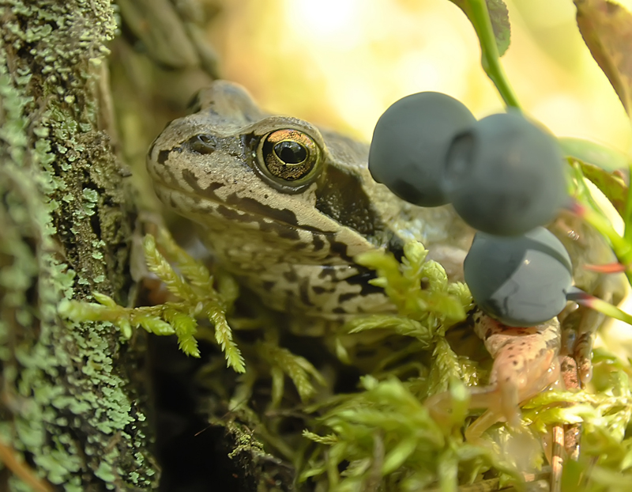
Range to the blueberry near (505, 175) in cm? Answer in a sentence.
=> It's about 4.2 cm away.
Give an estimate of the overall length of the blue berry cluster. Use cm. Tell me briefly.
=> About 1.8 cm, I think.
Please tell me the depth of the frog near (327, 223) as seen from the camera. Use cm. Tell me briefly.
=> Maybe 6.7 cm.
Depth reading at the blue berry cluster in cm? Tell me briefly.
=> Estimated at 4.2 cm.
